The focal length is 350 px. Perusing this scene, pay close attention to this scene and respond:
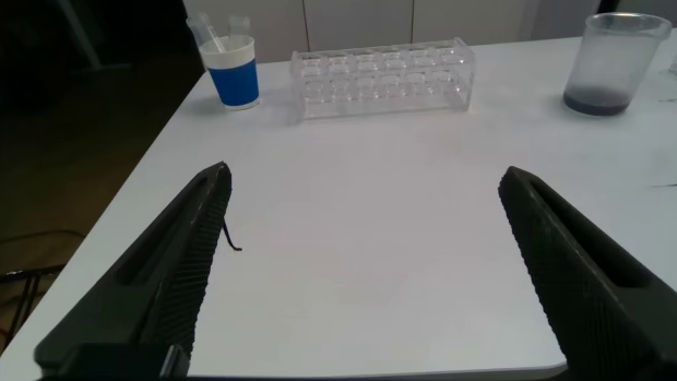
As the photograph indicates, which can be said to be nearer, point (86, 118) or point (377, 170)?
point (377, 170)

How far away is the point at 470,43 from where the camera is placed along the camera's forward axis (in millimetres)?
1211

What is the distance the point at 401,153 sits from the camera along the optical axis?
0.421 m

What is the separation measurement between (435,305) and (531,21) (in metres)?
1.102

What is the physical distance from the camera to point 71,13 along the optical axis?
2886 mm

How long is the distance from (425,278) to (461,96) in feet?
0.954

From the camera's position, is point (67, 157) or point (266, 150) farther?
point (67, 157)

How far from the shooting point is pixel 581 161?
386 mm

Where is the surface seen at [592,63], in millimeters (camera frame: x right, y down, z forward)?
(303, -151, 421)

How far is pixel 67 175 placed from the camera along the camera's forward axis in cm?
186.7

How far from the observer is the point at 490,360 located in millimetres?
238

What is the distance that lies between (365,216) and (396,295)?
0.297 ft

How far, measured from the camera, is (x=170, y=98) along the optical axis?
248.6 cm

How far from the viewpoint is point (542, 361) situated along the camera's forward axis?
0.235 metres

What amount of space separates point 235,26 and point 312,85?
0.151m

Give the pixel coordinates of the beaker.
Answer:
[612,64]

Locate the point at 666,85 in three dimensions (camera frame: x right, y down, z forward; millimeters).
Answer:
(461, -147, 499)

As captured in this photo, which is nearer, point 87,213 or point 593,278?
point 593,278
